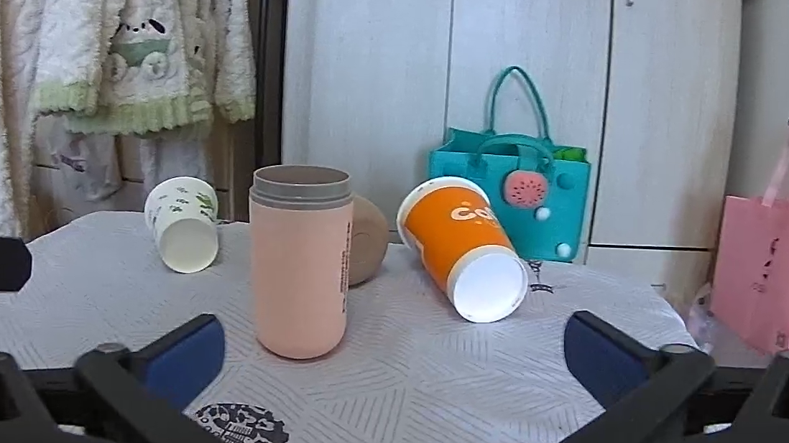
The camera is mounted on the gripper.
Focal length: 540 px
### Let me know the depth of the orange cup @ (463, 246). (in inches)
The depth is 15.3in.

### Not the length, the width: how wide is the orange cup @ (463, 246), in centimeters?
Something like 6.9cm.

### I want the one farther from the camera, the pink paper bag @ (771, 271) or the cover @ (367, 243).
The pink paper bag is the more distant one.

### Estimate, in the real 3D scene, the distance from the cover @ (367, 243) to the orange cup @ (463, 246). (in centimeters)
About 8.0cm.

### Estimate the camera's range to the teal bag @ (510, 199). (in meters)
I'd estimate 0.927m.

